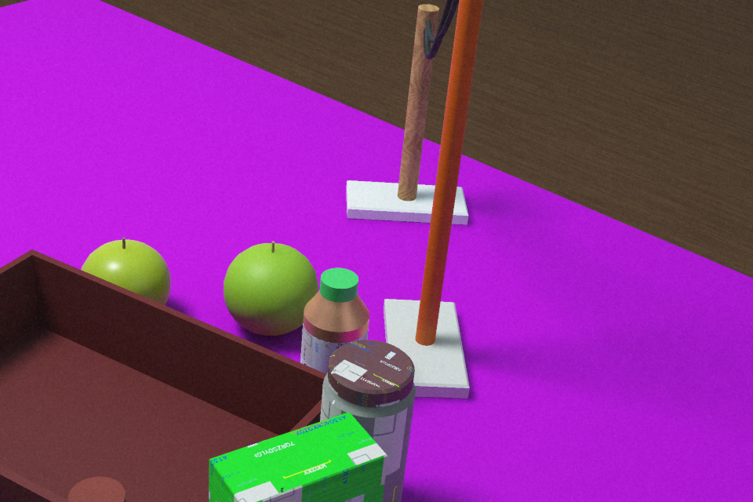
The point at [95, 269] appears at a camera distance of 37.4 inches.
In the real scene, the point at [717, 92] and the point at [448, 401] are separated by 125.3 inches, point to point.
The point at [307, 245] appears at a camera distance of 44.5 inches.
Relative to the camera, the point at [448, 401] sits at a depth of 37.0 inches.
